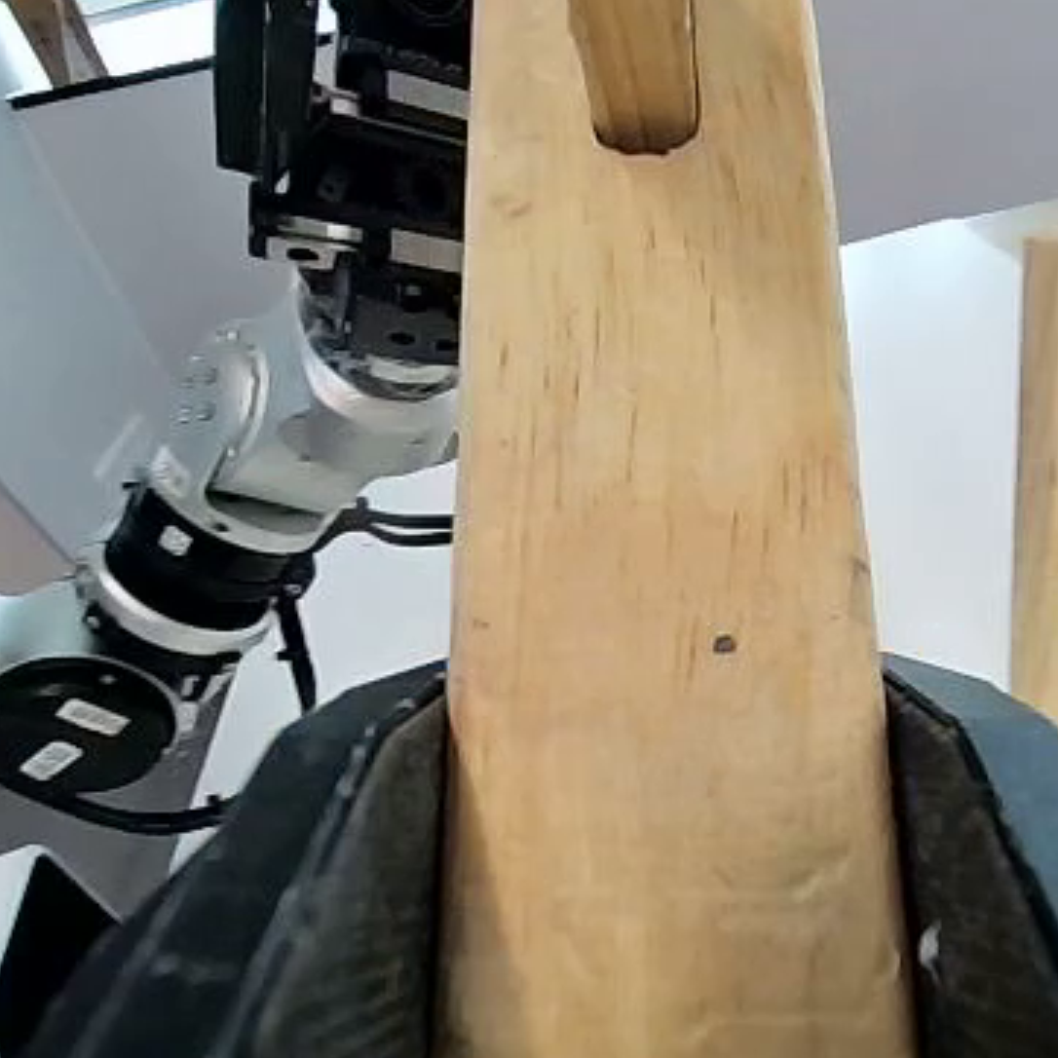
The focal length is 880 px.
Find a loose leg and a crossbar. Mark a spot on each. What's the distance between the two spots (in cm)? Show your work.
Loose leg: at (656, 510), depth ≈ 9.1 cm
Crossbar: at (623, 7), depth ≈ 9.1 cm
Offset in the image plane ≈ 5.2 cm
Depth offset = 9.1 − 9.1 = 0.0 cm
Total distance = √(offset in the image plane² + depth offset²) = √(5.2² + 0.0²) = 5.2 cm
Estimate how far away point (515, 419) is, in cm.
9.6
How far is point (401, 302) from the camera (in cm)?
24.4
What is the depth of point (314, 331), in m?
0.272
